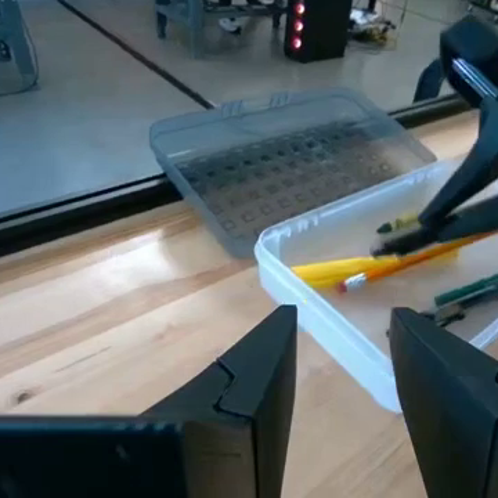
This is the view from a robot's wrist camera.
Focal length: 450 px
I need to move sideways to line up with the green-and-black pen at (487, 289), and the move is 108 mm right.
The camera is separated from the yellow pencil at (342, 267) by 287 mm.
Straight-line range from the fingertips to the box at (335, 332): 129 mm.
